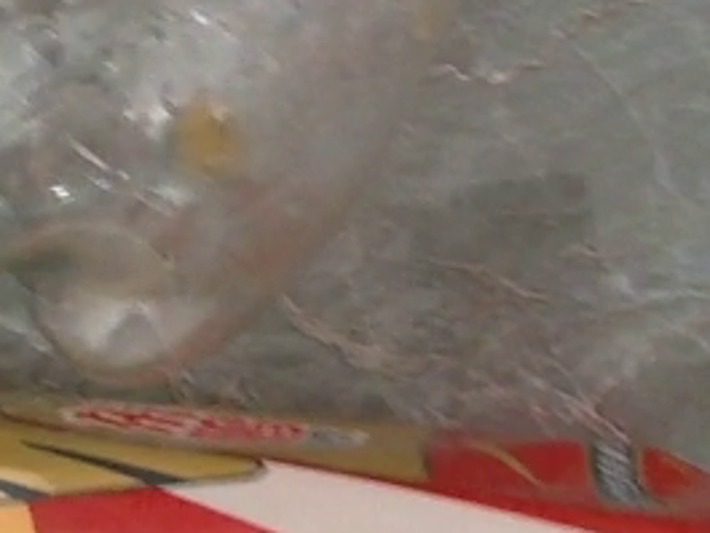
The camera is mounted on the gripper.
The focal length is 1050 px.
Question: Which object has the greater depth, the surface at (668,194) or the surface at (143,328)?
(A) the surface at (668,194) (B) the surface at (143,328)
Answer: A

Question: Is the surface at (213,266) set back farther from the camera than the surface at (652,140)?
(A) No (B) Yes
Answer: A

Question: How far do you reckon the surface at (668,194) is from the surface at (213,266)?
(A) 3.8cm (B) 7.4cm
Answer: B

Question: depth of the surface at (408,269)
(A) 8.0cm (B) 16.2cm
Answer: B

